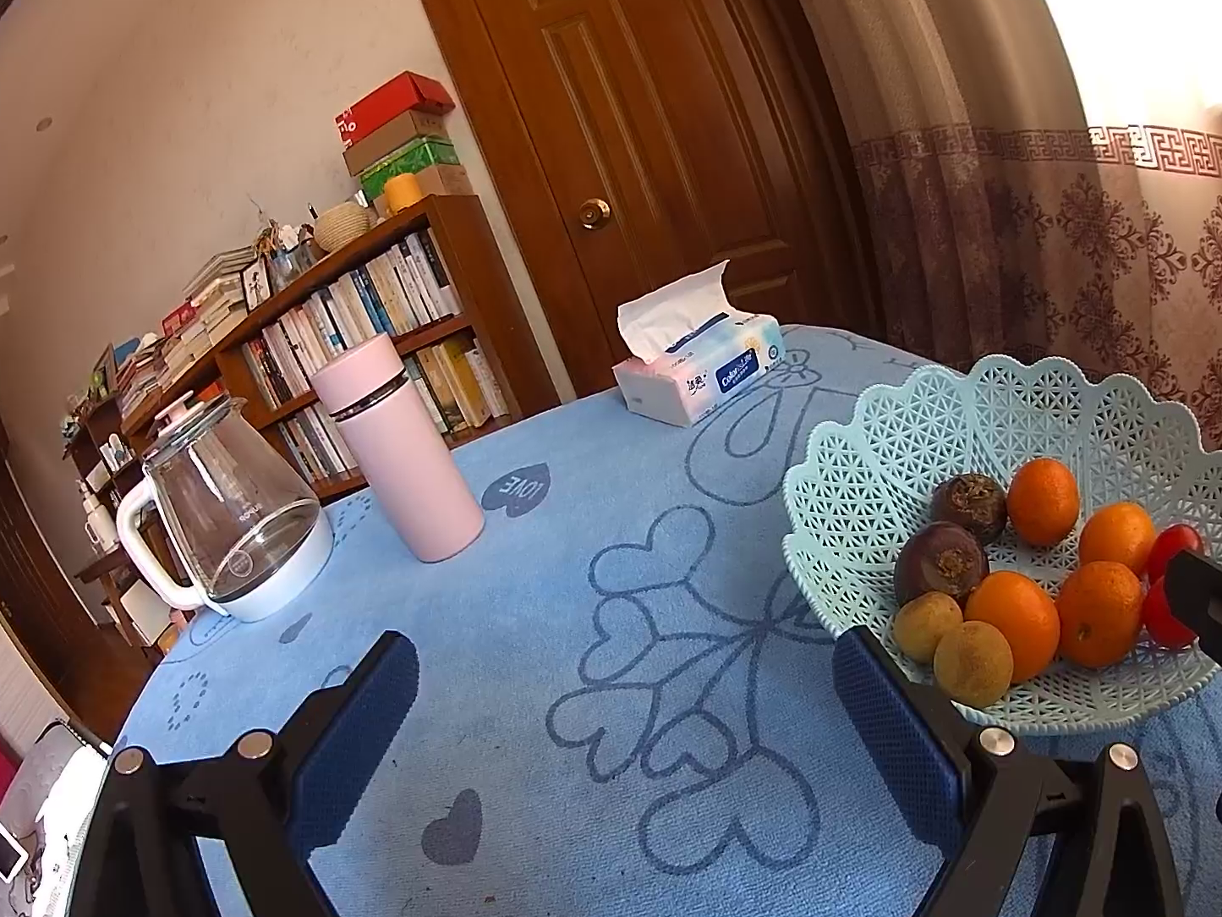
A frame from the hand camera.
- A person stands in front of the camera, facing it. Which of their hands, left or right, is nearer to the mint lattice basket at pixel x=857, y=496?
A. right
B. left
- B.
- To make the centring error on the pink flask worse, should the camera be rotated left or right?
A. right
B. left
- A.
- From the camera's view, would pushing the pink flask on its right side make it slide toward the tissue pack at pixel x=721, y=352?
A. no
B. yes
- A.
